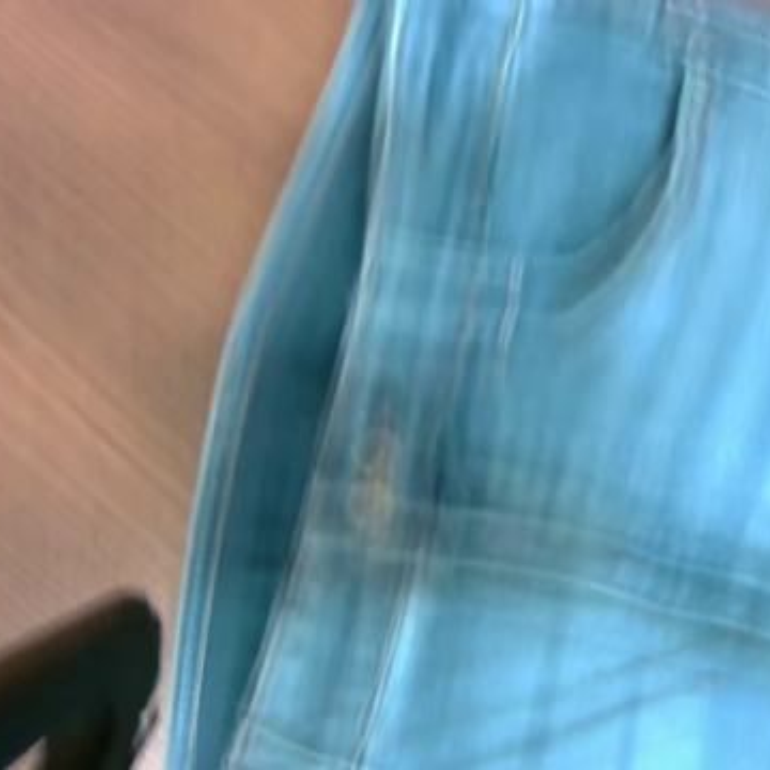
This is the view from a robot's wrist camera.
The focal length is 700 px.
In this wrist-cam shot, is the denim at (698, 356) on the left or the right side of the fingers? With the gripper as reference, the denim at (698, 356) sits to the right.
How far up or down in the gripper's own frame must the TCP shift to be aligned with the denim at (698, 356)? The up/down offset of the denim at (698, 356) from the tool axis, in the gripper's frame, is 3.5 cm down.
